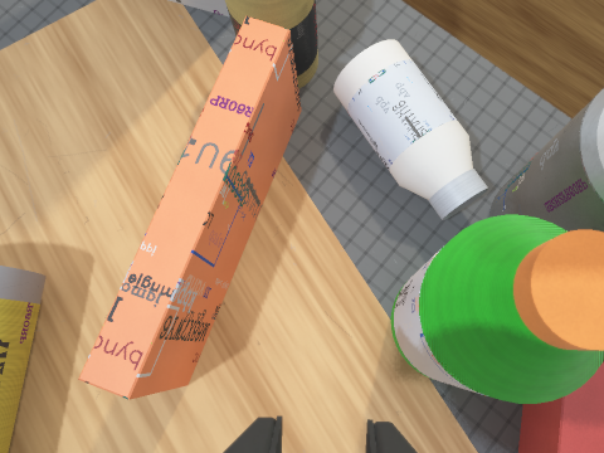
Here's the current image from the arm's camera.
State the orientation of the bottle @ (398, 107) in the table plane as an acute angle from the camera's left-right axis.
Around 58°
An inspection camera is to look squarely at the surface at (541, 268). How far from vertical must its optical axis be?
Around 1°
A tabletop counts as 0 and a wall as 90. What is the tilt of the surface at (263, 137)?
Around 90°
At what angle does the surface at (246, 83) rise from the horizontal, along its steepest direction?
Around 0°
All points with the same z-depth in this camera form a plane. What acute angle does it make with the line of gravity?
Around 76°
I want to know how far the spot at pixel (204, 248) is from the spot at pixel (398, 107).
Around 0.124 metres
